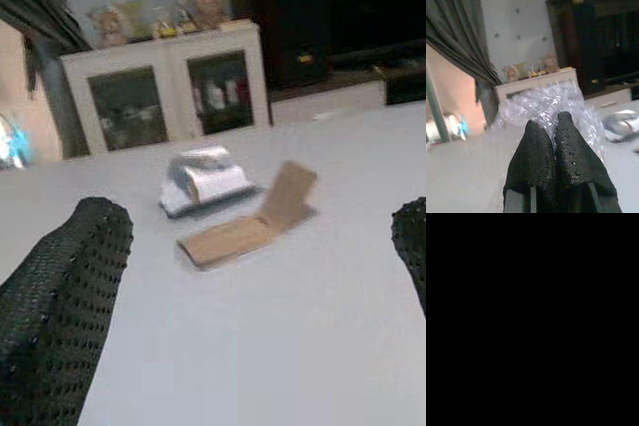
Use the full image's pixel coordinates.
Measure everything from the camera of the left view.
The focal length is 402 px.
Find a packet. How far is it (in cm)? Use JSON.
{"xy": [202, 179], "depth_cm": 42.5}
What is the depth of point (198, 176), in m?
0.429
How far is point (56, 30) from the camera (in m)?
1.400
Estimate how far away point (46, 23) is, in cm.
138.0
